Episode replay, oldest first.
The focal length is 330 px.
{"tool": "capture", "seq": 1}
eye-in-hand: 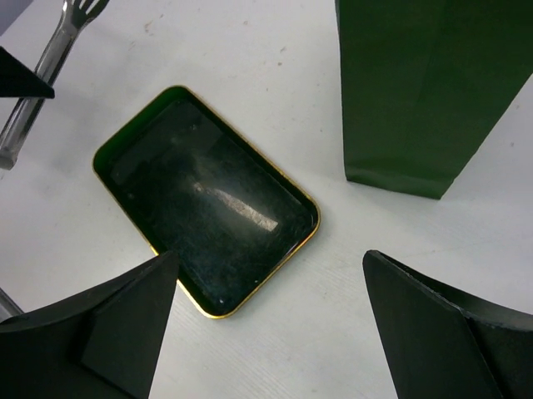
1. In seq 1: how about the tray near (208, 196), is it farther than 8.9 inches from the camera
yes
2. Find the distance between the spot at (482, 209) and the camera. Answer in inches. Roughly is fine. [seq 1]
The camera is separated from the spot at (482, 209) by 14 inches.
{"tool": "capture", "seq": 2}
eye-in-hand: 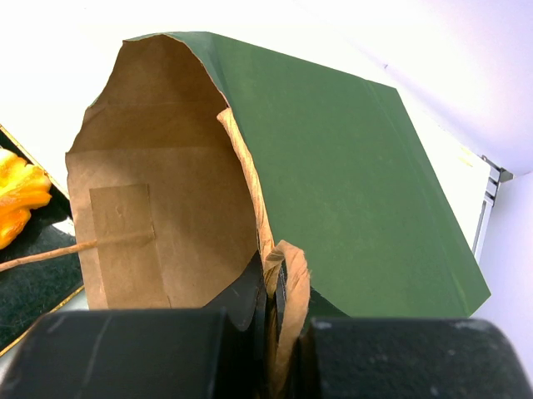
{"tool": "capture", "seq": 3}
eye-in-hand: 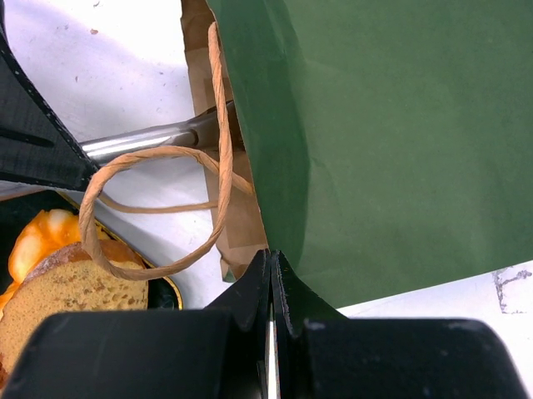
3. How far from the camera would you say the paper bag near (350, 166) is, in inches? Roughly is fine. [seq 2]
Looking through the camera, the paper bag near (350, 166) is about 9 inches away.
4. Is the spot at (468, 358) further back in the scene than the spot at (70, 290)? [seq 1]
no
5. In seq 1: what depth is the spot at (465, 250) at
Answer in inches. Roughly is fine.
Seen from the camera, the spot at (465, 250) lies at a depth of 14 inches.
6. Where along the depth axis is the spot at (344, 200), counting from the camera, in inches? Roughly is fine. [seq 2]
The camera sees the spot at (344, 200) at a depth of 8 inches.
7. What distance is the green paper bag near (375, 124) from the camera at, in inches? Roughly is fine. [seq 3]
The photo places the green paper bag near (375, 124) at a depth of 11 inches.
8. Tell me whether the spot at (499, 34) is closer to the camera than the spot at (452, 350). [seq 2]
no
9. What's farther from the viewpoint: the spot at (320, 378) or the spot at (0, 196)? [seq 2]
Checking the spot at (320, 378) against the spot at (0, 196), the farther from the camera turns out to be the spot at (0, 196).
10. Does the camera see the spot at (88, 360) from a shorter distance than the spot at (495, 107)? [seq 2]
yes
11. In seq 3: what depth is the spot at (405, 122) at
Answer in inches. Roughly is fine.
Seen from the camera, the spot at (405, 122) lies at a depth of 12 inches.
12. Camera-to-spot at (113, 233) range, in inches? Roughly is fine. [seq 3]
From the lens, the spot at (113, 233) is about 10 inches away.
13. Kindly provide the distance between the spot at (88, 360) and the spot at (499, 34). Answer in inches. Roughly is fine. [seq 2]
The spot at (88, 360) and the spot at (499, 34) are 19 inches apart.
